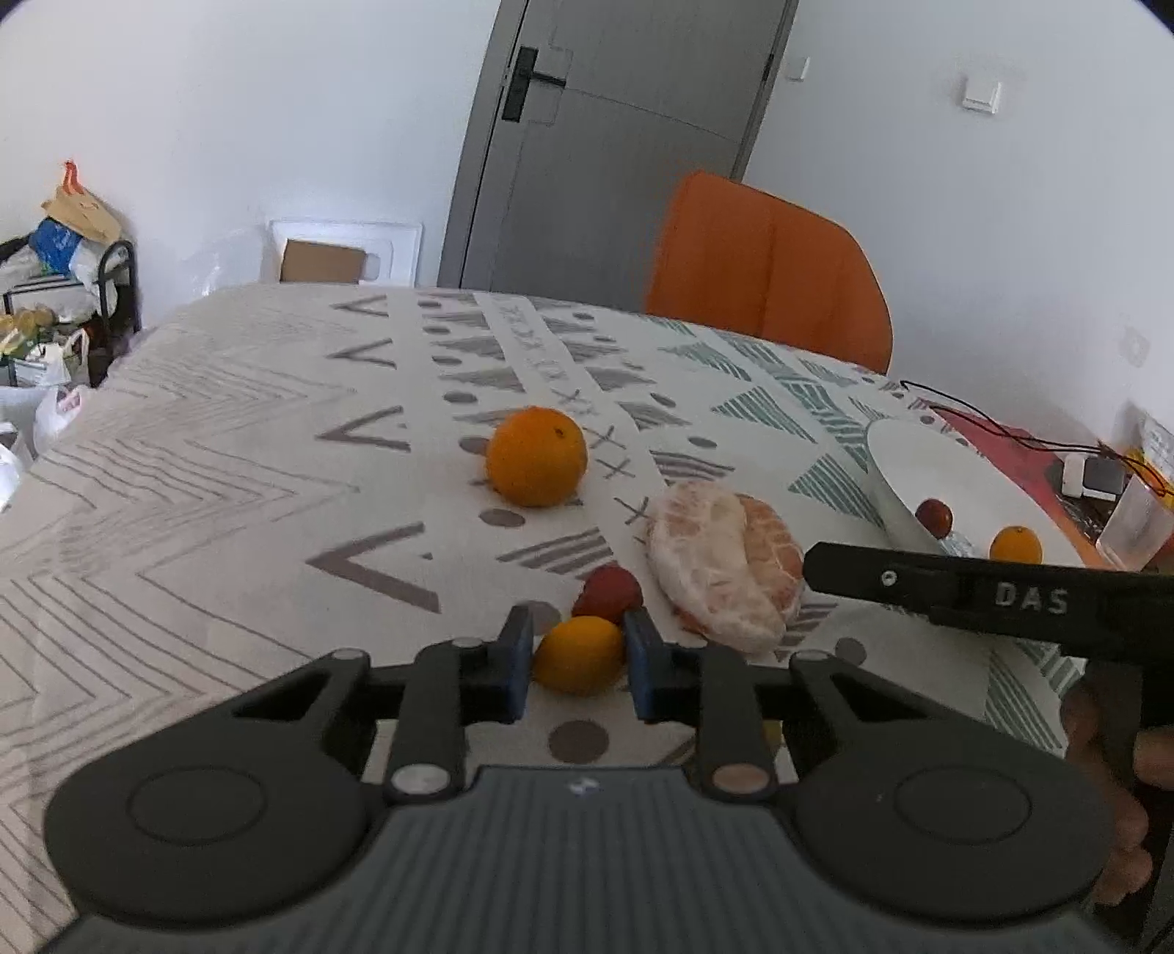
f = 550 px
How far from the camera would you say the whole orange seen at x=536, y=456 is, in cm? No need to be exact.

21

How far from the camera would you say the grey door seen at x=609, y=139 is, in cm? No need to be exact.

137

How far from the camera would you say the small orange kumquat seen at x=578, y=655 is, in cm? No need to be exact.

14

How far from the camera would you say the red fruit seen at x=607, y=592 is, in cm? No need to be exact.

17

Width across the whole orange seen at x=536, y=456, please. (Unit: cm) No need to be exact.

4

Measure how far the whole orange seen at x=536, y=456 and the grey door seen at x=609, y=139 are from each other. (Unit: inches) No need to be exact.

61

